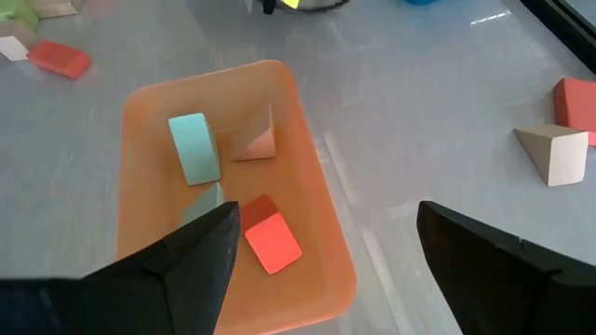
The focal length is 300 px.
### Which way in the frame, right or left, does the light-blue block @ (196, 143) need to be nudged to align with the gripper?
right

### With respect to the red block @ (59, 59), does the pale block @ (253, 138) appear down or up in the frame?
down

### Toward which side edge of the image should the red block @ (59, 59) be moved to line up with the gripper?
right

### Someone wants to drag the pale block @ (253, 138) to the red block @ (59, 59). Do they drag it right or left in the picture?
left

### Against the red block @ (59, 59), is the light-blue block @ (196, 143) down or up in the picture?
down

